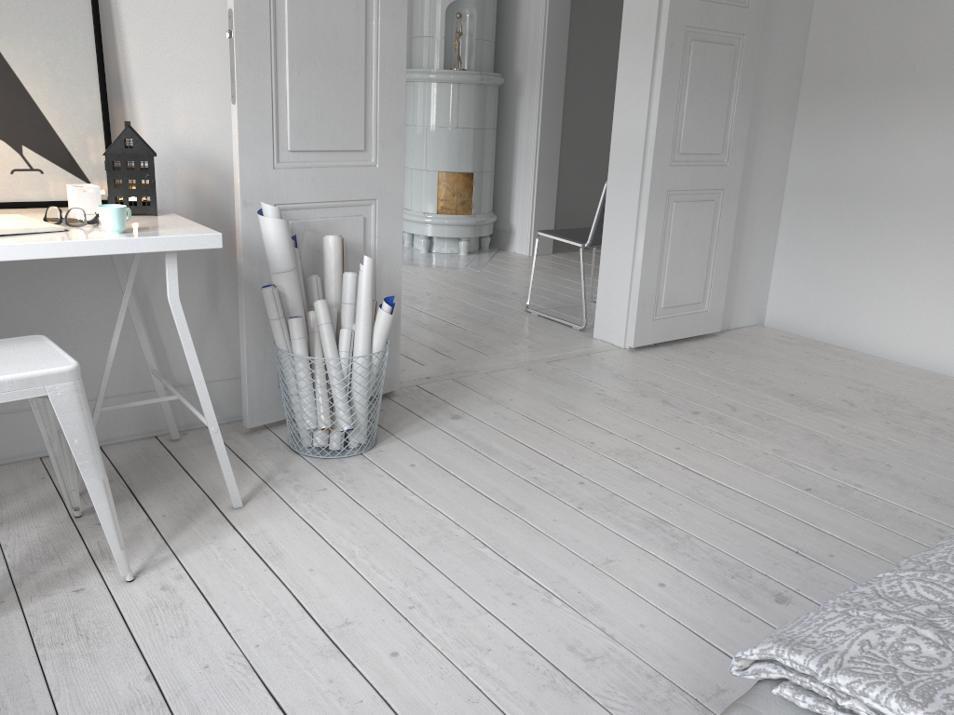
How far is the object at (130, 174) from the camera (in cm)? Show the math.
Opposite edges: (130, 123), (132, 214)
Real size ≈ 25.0 cm
Size in the image = sqrt((132 - 130)^2 + (214 - 123)^2) = 91 px
Focal length ≈ 830 px
Depth = focal length * real size / size in the image = 830 * 25.0 / 91 = 228.0 cm
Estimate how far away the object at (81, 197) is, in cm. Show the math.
Opposite edges: (67, 199), (101, 199)
Real size ≈ 9.3 cm
Size in the image = 101 - 67 = 34 px
Depth = focal length * real size / size in the image = 830 * 9.3 / 34 = 227.0 cm
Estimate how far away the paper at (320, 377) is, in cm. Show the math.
Opposite edges: (314, 311), (323, 445)
Real size ≈ 43.9 cm
Size in the image = sqrt((323 - 314)^2 + (445 - 311)^2) = 134 px
Depth = focal length * real size / size in the image = 830 * 43.9 / 134 = 271.9 cm
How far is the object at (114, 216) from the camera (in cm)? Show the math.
Opposite edges: (96, 211), (131, 211)
Real size ≈ 8.2 cm
Size in the image = 131 - 96 = 35 px
Depth = focal length * real size / size in the image = 830 * 8.2 / 35 = 194.5 cm
